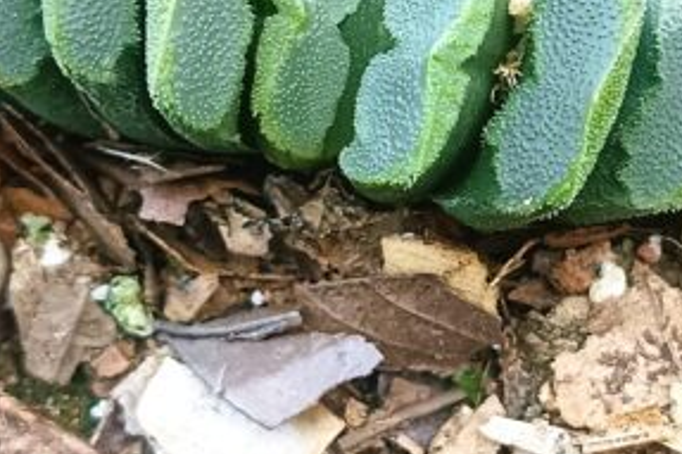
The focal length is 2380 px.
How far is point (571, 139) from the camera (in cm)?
13.3
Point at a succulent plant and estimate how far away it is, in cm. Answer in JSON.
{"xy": [348, 43], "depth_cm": 13.7}
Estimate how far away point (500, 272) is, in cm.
14.4
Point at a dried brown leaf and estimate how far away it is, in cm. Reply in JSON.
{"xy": [276, 369], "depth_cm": 14.3}
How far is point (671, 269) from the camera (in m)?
0.145
